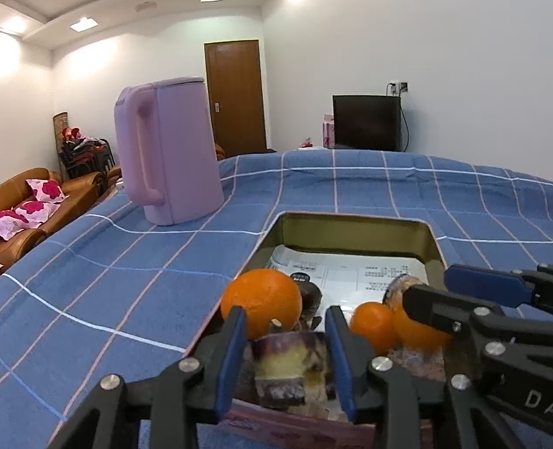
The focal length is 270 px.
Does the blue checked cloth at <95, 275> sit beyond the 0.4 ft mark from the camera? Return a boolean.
true
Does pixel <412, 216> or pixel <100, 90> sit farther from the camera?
pixel <100, 90>
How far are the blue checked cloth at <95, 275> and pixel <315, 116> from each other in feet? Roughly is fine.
approx. 9 ft
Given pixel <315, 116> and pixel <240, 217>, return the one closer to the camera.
pixel <240, 217>
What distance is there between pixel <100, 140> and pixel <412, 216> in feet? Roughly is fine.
approx. 14 ft
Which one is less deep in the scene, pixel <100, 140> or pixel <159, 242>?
pixel <159, 242>
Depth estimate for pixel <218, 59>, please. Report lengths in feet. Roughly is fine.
approx. 12 ft
